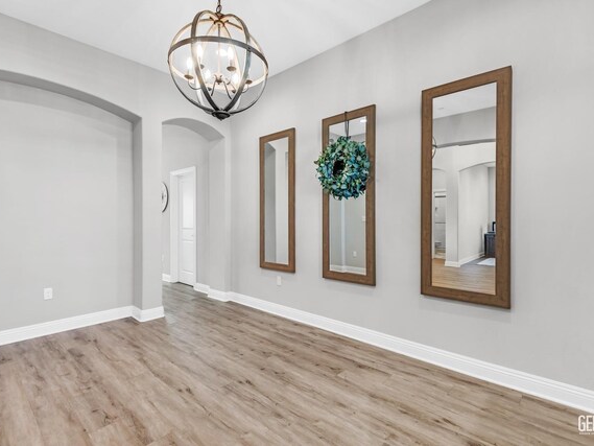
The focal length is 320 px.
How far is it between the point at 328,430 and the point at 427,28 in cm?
340

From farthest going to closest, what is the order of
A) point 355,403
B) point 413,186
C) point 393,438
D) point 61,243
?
point 61,243 > point 413,186 > point 355,403 > point 393,438

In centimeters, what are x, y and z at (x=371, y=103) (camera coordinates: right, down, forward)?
(78, -126, 338)

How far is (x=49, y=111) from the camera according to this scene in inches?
141

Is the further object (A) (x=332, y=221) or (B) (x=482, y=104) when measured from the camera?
(A) (x=332, y=221)

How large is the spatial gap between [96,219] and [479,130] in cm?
432

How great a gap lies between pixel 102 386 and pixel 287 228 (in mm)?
2588

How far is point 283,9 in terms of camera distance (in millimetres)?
3021

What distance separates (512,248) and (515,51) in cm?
153

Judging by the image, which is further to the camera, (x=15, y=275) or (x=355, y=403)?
(x=15, y=275)

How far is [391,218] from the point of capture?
323 cm

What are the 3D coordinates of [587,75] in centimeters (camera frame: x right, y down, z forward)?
(201, -102, 227)

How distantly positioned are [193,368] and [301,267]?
1767 millimetres

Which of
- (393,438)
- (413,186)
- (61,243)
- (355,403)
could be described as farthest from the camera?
(61,243)

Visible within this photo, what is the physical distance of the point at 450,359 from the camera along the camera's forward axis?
2.82 meters

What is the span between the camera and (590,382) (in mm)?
2251

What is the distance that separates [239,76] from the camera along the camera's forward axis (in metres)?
2.29

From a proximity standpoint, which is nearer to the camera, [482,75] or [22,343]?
[482,75]

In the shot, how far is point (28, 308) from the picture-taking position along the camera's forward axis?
3.41 m

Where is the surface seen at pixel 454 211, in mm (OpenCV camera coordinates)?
(1391, -101, 2859)

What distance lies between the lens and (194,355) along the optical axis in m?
3.02

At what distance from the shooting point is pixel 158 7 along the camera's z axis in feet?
9.57

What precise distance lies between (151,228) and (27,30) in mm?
2416
